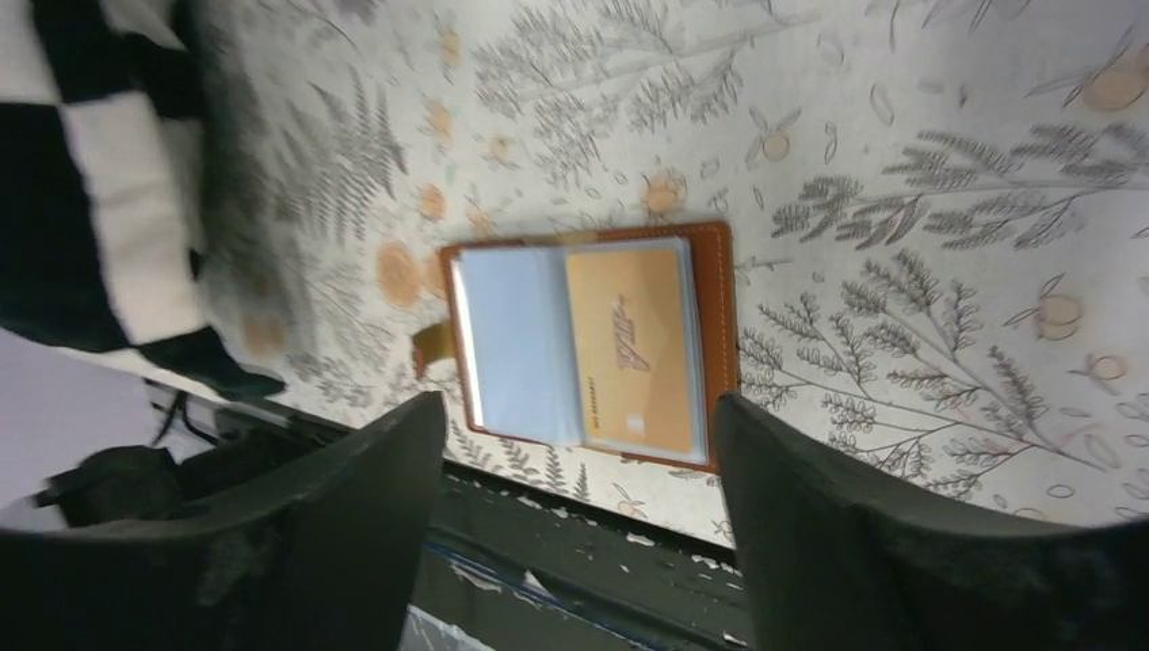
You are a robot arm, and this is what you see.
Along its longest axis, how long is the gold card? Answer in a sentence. From one end to the other, the gold card is roughly 3.4 inches.
